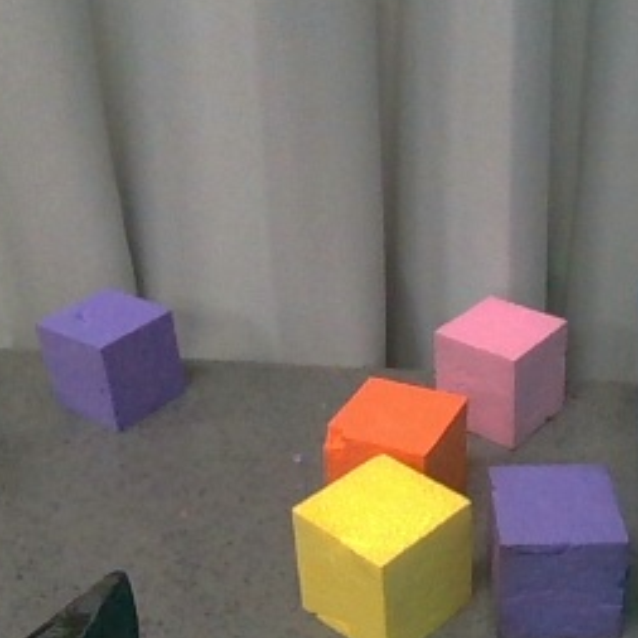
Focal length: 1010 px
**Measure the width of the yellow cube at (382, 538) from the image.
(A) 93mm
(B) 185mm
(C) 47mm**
(A)

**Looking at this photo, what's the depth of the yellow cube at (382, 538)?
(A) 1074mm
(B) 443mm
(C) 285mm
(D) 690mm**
(B)

